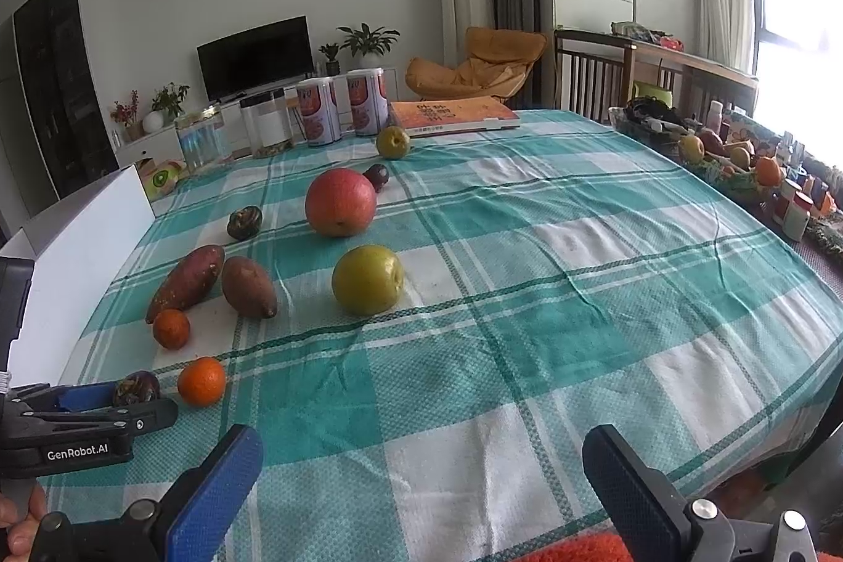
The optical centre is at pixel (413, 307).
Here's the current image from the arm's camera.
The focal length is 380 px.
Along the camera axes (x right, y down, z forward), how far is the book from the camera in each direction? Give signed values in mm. (3, -339, 581)
